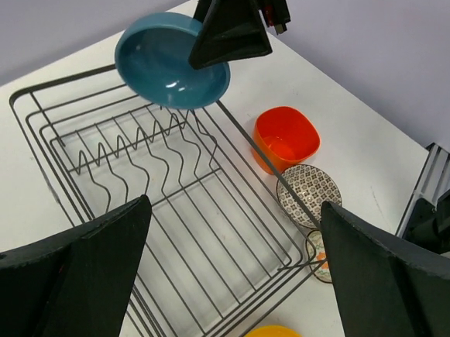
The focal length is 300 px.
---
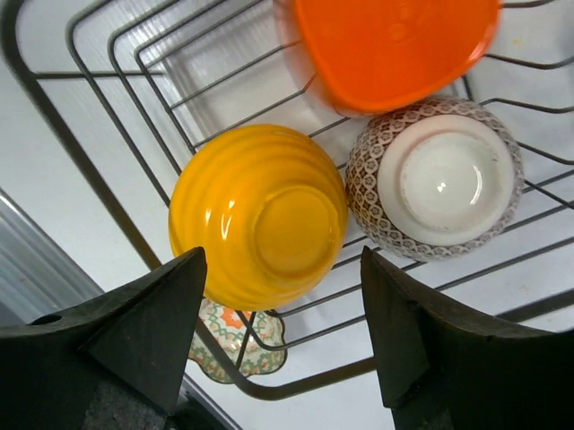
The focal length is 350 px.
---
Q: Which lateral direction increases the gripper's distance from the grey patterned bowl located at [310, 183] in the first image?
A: left
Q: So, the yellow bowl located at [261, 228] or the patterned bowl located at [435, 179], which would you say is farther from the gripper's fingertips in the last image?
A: patterned bowl
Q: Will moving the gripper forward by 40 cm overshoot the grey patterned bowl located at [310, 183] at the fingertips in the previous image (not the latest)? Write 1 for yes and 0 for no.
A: 1
